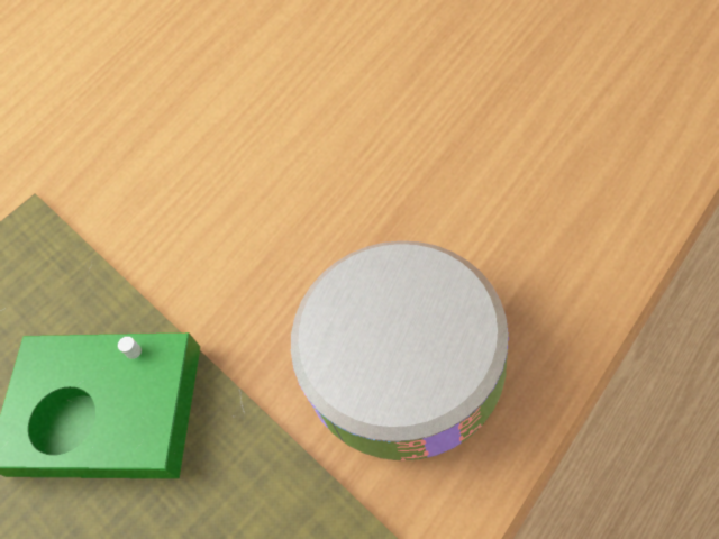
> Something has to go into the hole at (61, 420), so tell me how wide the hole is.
2.9 centimetres.
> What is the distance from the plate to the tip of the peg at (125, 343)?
0.8 centimetres.
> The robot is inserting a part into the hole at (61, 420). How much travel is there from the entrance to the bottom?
1.2 centimetres.
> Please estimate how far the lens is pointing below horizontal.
59°.
